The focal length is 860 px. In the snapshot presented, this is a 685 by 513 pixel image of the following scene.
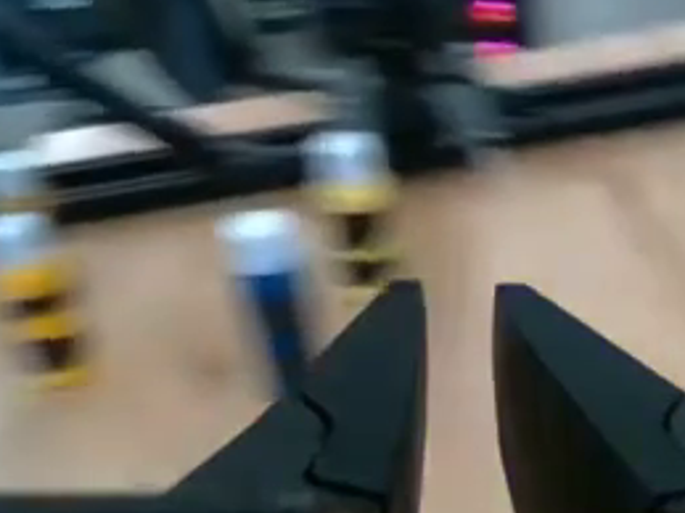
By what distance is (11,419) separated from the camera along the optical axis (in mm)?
483

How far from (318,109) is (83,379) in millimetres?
337

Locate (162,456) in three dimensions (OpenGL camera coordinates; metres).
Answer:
(-0.087, -0.097, -0.436)

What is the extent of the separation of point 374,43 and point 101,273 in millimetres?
242

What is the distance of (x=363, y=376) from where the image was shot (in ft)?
0.26

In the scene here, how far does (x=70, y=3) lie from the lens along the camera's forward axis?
1.94m

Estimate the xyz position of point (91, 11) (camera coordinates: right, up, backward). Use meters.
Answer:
(-0.576, 0.563, -1.958)

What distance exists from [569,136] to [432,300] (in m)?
0.21

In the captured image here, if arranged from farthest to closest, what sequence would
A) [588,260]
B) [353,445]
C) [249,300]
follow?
[588,260] → [249,300] → [353,445]

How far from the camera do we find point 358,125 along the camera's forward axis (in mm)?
651

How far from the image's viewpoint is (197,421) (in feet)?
1.48

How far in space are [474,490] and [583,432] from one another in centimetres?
32.0

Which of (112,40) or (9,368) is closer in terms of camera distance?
(9,368)

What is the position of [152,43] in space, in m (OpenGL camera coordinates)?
(-0.441, 0.497, -1.986)

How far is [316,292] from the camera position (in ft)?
1.73

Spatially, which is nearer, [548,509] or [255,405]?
[548,509]

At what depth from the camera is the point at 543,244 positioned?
524 mm

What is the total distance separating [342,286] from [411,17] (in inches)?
7.57

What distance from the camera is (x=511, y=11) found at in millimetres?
2350

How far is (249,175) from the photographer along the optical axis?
641 millimetres

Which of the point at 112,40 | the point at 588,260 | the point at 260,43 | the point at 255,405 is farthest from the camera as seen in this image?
the point at 260,43

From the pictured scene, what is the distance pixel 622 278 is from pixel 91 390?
0.993 ft

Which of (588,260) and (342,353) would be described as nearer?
(342,353)
